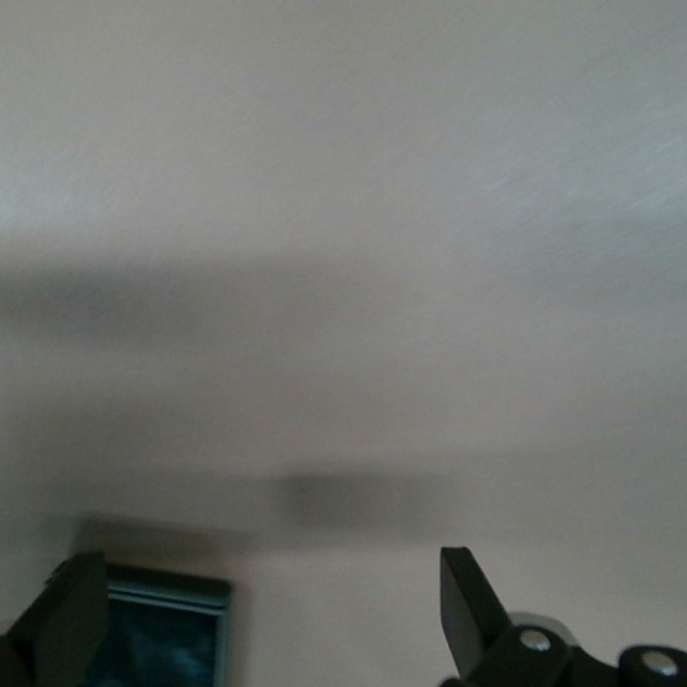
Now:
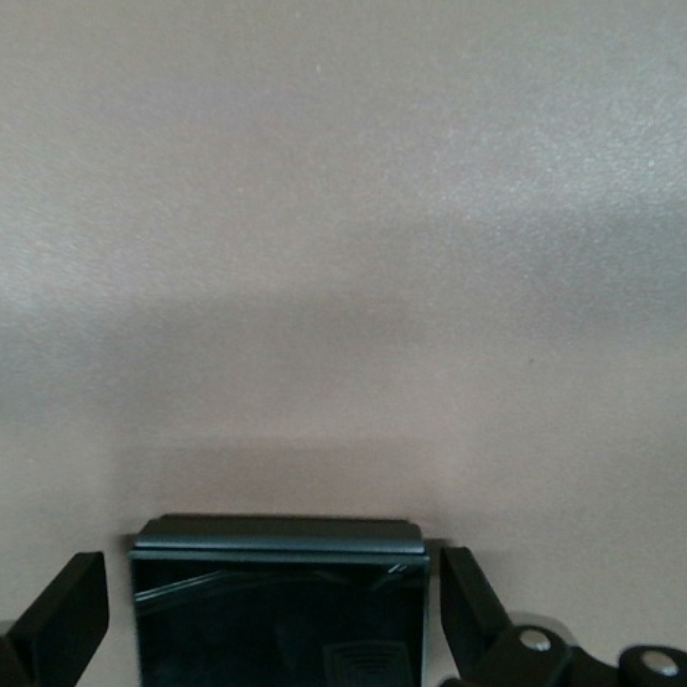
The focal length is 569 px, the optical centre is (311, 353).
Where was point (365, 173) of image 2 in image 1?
[203, 360]
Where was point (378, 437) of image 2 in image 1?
[210, 525]
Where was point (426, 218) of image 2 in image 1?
[242, 392]
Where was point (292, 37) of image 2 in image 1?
[158, 271]
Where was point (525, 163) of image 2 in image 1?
[307, 361]
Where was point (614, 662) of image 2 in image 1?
on the gripper
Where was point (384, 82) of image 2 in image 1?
[216, 304]
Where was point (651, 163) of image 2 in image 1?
[390, 368]
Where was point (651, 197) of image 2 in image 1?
[390, 390]
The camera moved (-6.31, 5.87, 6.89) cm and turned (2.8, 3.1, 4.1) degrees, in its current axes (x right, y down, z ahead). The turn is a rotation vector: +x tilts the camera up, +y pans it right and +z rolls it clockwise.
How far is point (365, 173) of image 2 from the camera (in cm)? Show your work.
Same point in image 1: (203, 360)
Lens distortion: small
Without the rotation = (203, 360) rotated by (-2.8, -3.1, -4.1) degrees = (172, 397)
Parallax in y = 397 - 173 = 224 px
Pixels from centre = 397 - 353 = 44 px
Depth = (focal length · move down - pixels from centre · move ahead) / parallax = (569 · 5.87 - 44 · 6.89) / 224 = (3340.03 - 303.16) / 224 = 3036.87 / 224 = 13.6 cm
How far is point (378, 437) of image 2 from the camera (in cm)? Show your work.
Same point in image 1: (210, 525)
Lens distortion: small
Without the rotation = (210, 525) rotated by (-2.8, -3.1, -4.1) degrees = (190, 566)
Parallax in x = 190 - 378 = -188 px
Pixels from centre = 190 - 311 = -121 px
Depth = (focal length · move right - pixels from centre · move ahead) / parallax = (569 · (-6.31) - (-121) · 6.89) / (-188) = (-3590.39 - (-833.69)) / (-188) = -2756.7 / (-188) = 14.7 cm
